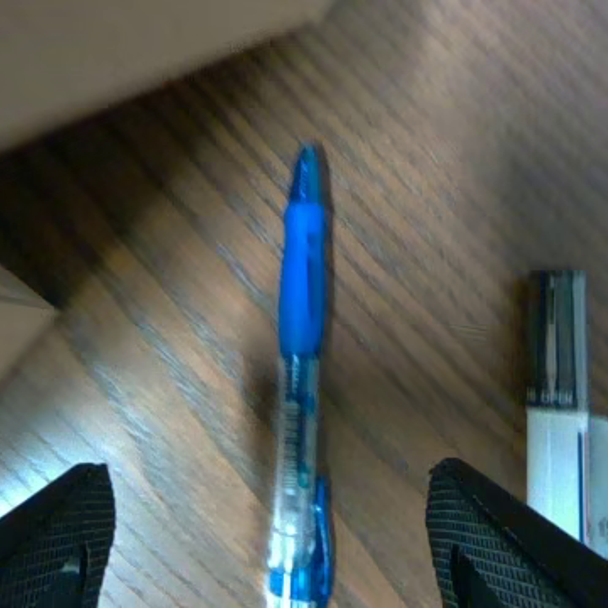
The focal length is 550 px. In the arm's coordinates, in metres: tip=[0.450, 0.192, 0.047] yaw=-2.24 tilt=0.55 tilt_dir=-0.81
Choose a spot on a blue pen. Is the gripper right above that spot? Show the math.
Blue pen: at (301, 556)
Going straight down, the gripper lands at: (248, 452)
Gap right in the picture: about 0.013 m
Gap up in the picture: about -0.025 m
Picture right, in the arm's axes = (cos(yaw), sin(yaw)) = (cos(-2.24), sin(-2.24)) = (-0.620, -0.784)
Picture up, in the arm's axes = (-sin(yaw), cos(yaw)) = (0.784, -0.620)
Move = gap right * picture right + gap up * picture up = 0.013 * (-0.620, -0.784) + (-0.025) * (0.784, -0.620) = (-0.028, 0.005) m
Target = tip + move = (0.450, 0.192) + (-0.028, 0.005) = (0.422, 0.197) m
Length of the move = sqrt((-0.028)^2 + 0.005^2) = 0.028 m
Lined up (within 0.02 m)? 0.028 >= 0.02, so no
